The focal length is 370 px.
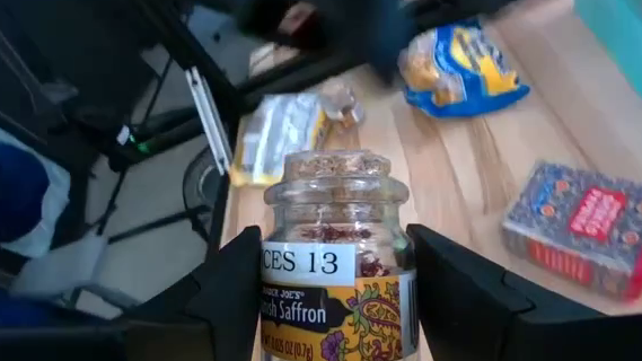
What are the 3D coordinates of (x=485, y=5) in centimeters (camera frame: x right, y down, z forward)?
(19.9, -21.3, 45.3)

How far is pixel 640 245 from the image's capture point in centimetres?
21.6

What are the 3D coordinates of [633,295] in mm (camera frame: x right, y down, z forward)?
(188, 69, 227)

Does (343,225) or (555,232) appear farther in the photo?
(555,232)

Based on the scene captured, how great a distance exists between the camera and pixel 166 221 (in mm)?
1985

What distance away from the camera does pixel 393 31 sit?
14.5 cm

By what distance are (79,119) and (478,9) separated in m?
0.608

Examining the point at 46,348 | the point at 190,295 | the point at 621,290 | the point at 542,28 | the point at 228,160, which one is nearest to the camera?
the point at 46,348

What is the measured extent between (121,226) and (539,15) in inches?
91.30

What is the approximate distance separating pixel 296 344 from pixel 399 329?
2.4 cm

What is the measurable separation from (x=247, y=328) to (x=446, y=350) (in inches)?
1.89

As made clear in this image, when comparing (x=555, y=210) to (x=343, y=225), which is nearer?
(x=343, y=225)

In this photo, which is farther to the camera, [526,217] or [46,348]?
[526,217]

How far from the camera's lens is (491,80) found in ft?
1.210

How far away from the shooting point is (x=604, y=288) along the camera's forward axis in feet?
0.774

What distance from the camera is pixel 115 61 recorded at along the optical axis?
2950mm

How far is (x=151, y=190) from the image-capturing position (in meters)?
2.269

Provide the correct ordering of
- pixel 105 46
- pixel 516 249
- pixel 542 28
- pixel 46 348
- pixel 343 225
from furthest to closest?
pixel 105 46
pixel 542 28
pixel 516 249
pixel 343 225
pixel 46 348

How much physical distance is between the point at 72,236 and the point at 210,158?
1.666 metres

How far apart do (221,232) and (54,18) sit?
3.046m

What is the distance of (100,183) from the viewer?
8.568ft

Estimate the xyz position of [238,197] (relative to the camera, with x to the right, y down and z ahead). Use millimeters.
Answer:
(-107, 23, 471)

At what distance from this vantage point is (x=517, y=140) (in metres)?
0.344
